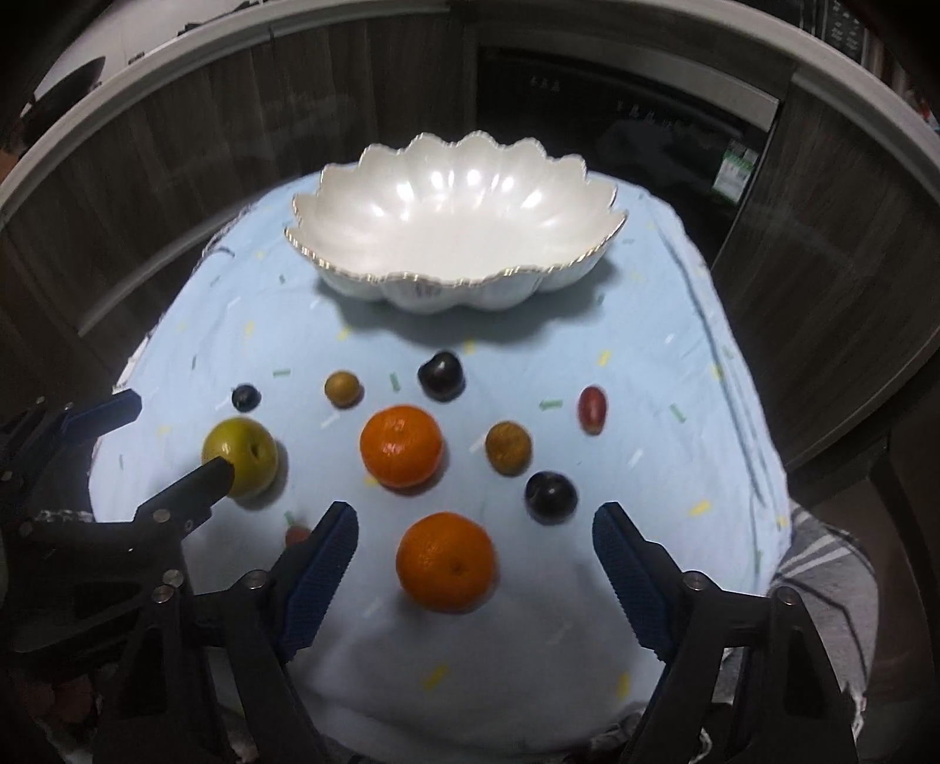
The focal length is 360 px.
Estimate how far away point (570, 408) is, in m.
0.22
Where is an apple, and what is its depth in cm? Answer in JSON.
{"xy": [236, 439], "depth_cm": 16.4}
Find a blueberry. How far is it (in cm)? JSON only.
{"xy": [550, 492], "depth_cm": 17.2}
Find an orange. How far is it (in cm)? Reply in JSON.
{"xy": [445, 560], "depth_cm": 14.3}
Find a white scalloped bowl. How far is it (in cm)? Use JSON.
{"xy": [429, 226], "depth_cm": 32.4}
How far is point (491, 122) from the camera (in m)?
0.60
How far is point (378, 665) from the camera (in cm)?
14.1
